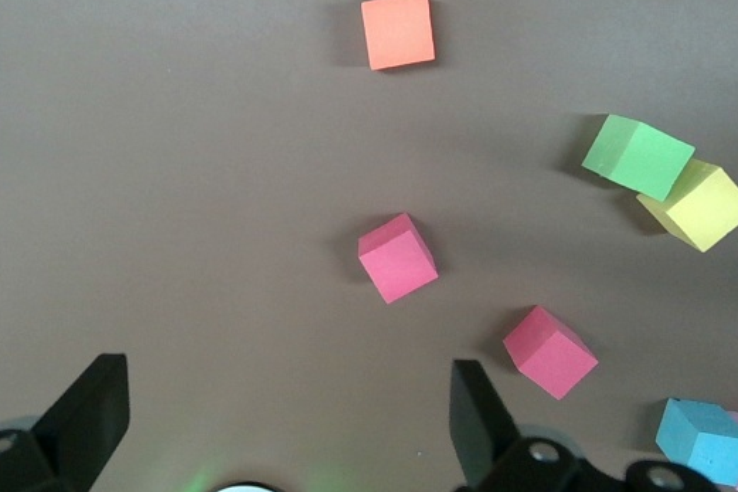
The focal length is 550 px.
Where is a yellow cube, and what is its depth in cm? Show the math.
Location: (706, 206)
Edge pixels: (677, 181), (726, 235)
Size in pixels = sqrt((726 - 677)^2 + (235 - 181)^2) = 73 px
Real size ≈ 6.7 cm
Distance = focal length * real size / size in pixels = 550 * 6.7 / 73 = 50.5 cm
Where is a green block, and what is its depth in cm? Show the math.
Location: (633, 153)
Edge pixels: (625, 185), (652, 128)
Size in pixels = sqrt((652 - 625)^2 + (185 - 128)^2) = 63 px
Real size ≈ 5.9 cm
Distance = focal length * real size / size in pixels = 550 * 5.9 / 63 = 51.5 cm
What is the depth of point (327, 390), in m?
0.66
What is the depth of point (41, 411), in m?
0.69
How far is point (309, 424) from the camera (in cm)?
67.7
